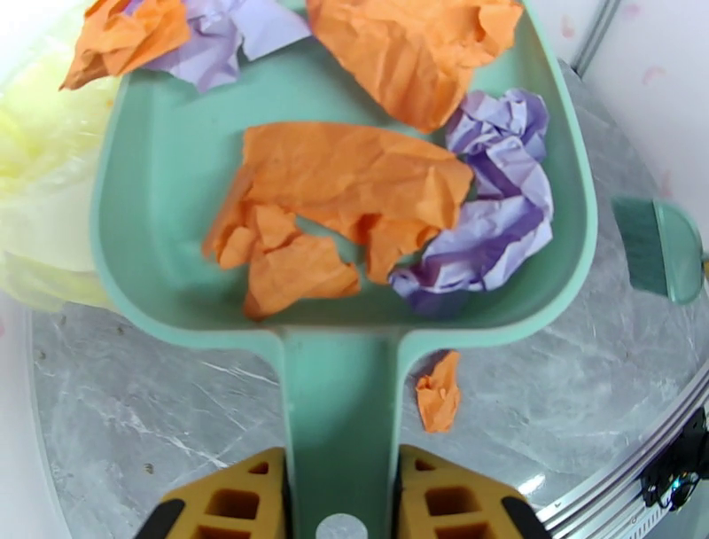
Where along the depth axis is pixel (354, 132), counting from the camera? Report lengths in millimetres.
89
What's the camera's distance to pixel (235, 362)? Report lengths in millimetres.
376
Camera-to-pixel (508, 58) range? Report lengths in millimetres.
103
